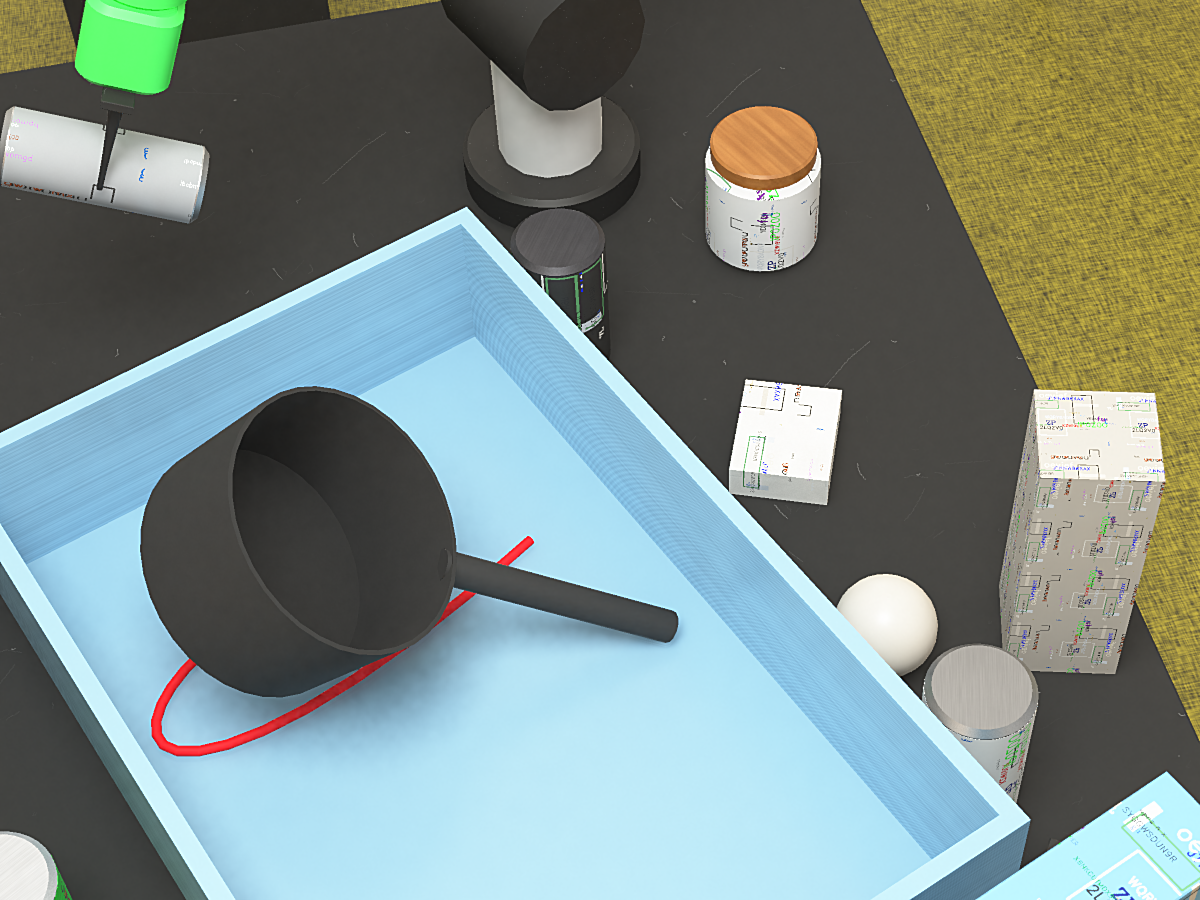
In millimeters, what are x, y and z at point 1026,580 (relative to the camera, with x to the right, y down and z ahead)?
(262, 80, 1329)

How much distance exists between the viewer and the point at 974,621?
1431 mm

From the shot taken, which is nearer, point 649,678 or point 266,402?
point 266,402

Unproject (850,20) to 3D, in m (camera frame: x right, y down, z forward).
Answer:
(0.211, -0.362, 1.825)

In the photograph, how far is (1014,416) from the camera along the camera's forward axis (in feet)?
5.060

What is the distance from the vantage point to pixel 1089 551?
1.302 metres

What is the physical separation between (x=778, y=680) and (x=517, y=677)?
0.170m

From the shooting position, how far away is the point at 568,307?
1.509 meters

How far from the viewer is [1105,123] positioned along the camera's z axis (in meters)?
2.787

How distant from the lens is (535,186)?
5.449ft

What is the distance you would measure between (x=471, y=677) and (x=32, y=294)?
503 millimetres

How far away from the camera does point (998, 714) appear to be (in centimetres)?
124.3

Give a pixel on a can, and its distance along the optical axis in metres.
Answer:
(76, 164), 1.416 metres

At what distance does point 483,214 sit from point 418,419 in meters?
0.215

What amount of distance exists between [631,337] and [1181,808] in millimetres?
700

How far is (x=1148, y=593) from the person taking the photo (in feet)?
7.603

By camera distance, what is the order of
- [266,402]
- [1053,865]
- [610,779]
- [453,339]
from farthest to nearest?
[453,339] → [610,779] → [266,402] → [1053,865]

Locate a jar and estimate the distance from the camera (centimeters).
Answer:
(762, 188), 157.3 centimeters

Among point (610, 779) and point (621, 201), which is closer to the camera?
point (610, 779)
